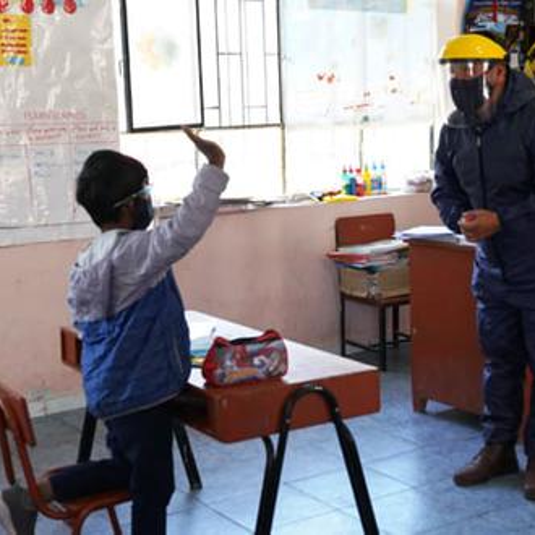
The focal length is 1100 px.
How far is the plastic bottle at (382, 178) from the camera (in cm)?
615.2
